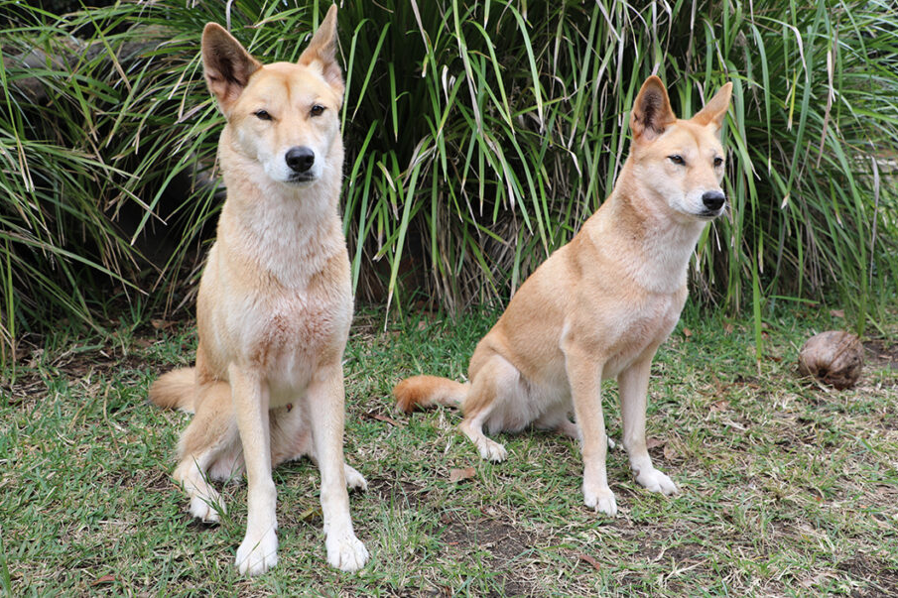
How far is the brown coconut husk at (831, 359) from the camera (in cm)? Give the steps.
Edge pixels: (798, 360), (863, 360)
Physical span ≈ 32.3 cm
Apparent span = 863 - 798 = 65 px
Focal length ≈ 720 px
Depth = focal length * physical span / apparent span = 720 * 32.3 / 65 = 357.8 cm
